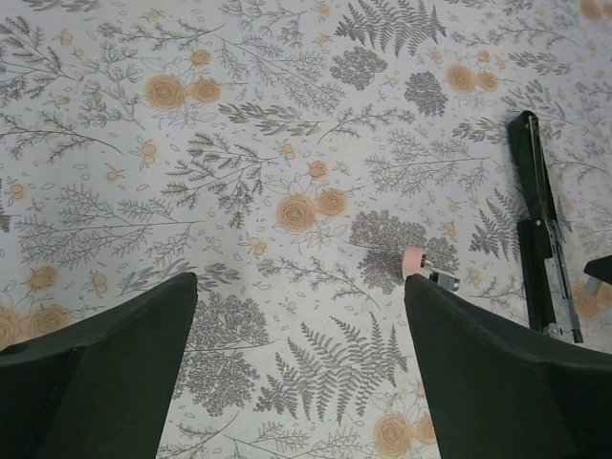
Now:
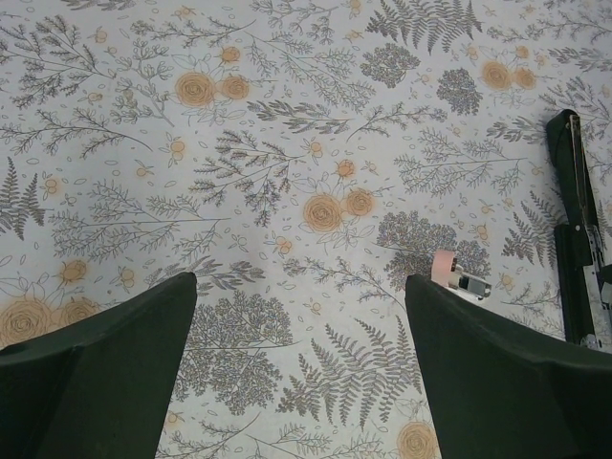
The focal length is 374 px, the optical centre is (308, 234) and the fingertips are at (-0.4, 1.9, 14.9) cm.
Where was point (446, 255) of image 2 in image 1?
[415, 251]
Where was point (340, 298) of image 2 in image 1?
[315, 297]
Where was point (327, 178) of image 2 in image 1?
[300, 179]
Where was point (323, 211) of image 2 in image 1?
[296, 212]
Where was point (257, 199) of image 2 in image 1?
[231, 201]
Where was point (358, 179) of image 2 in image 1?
[330, 179]
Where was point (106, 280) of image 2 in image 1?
[77, 286]
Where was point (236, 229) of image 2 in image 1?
[210, 231]
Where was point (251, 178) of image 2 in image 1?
[224, 180]
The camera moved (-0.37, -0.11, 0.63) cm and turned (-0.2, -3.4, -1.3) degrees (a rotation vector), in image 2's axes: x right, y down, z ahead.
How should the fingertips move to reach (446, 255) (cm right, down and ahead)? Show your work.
Same point in image 1: (415, 251)
Lens distortion: small
Without the rotation = (415, 251) rotated by (0.2, 3.4, 1.3) degrees = (439, 253)
Parallax in x = 439 − 446 = -7 px, too small to triangulate
Depth by eye ≈ 31.8 cm
Right of the camera = (x − centre x) × depth / focal length = (446 − 308) × 31.8 / 374 = 11.7 cm
Down from the camera = (y − centre y) × depth / focal length = (255 − 234) × 31.8 / 374 = 1.8 cm
Offset = (right, down, depth) − fingertips = (11.7, 1.8, 31.8) − (-0.4, 1.9, 14.9) = (12.1, -0.1, 16.9) cm
Between the fingers? no
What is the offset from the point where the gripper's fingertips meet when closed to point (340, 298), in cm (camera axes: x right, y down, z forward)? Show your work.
Same point in image 1: (315, 297)
Lens distortion: small
Without the rotation = (315, 297) rotated by (0.2, 3.4, 1.3) degrees = (336, 296)
Parallax in x = 336 − 340 = -4 px, too small to triangulate
Depth by eye ≈ 36.3 cm
Right of the camera = (x − centre x) × depth / focal length = (340 − 308) × 36.3 / 374 = 3.1 cm
Down from the camera = (y − centre y) × depth / focal length = (298 − 234) × 36.3 / 374 = 6.2 cm
Offset = (right, down, depth) − fingertips = (3.1, 6.2, 36.3) − (-0.4, 1.9, 14.9) = (3.5, 4.3, 21.4) cm
Between the fingers? no
